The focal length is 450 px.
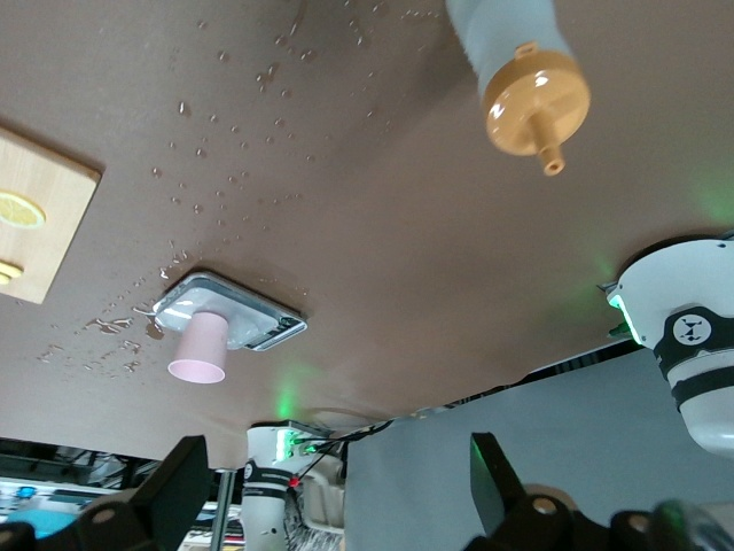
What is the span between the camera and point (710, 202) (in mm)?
509

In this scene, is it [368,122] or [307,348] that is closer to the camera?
[368,122]

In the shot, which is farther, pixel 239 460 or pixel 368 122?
pixel 239 460

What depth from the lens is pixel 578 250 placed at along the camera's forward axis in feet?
1.924

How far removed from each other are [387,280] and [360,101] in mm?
292

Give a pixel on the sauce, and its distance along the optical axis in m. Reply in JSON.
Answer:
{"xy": [516, 57], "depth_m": 0.230}

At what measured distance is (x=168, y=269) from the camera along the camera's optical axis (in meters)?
0.626

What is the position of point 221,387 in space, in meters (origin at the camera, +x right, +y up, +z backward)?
(-0.333, -0.248, -0.998)

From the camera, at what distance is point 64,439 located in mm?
1382

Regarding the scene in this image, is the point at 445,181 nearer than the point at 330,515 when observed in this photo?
Yes

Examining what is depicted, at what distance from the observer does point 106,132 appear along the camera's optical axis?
43.8 centimetres

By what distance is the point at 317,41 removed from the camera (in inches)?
14.28

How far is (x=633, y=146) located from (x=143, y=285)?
657 mm

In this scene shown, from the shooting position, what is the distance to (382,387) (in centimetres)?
99.1

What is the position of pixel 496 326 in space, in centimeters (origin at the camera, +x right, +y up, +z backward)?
(21.5, -8.4, -75.4)

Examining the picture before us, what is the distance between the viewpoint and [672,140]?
0.439 metres

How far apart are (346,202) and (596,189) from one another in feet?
0.929

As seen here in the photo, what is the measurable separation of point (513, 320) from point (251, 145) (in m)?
0.505
